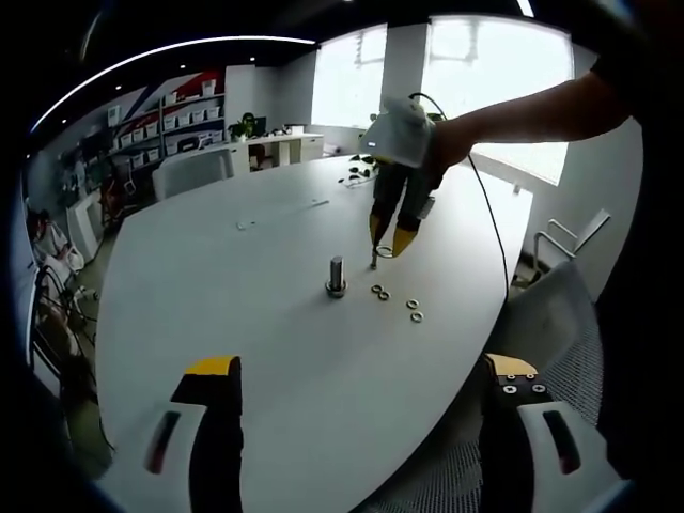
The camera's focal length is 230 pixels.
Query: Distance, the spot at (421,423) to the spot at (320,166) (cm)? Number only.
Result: 125
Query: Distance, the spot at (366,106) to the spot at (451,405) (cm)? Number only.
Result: 357
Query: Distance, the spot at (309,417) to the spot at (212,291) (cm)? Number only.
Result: 28
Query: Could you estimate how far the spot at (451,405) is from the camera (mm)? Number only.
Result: 217
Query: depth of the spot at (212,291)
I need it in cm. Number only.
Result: 34
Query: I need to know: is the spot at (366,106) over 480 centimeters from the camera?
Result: no
